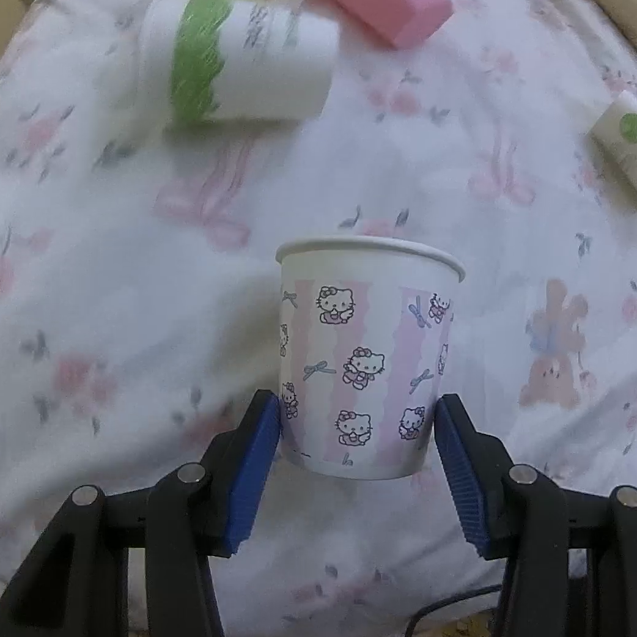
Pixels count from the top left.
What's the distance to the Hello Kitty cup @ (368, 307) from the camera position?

4.0 inches.

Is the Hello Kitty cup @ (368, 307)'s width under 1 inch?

No.

